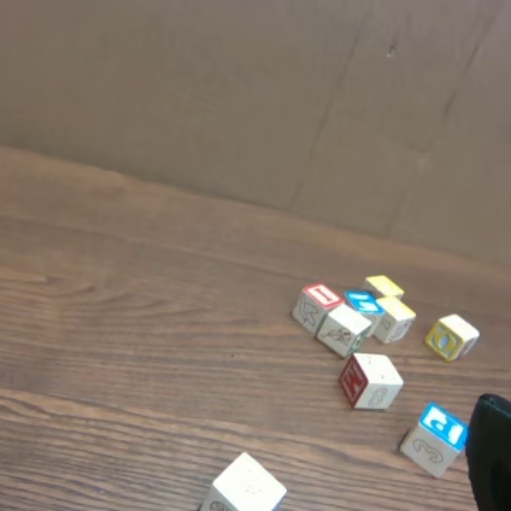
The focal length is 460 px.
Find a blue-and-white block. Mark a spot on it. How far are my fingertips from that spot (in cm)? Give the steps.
Where the fingertips would meet: pixel (216, 420), depth ≈ 9.5 cm
Blue-and-white block: pixel (435, 440), depth ≈ 30.2 cm
Ahead = object depth − fingertip depth = 30.2 − 9.5 = 20.7 cm
Right of the fingertips ≈ 14.2 cm
Down from the fingertips ≈ 8.8 cm
Straight-line distance = √(ahead² + right² + down²) = √(20.7² + 14.2² + 8.8²) = 26.6 cm
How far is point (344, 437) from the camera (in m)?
0.319
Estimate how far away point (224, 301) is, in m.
0.420
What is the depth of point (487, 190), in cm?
62.5
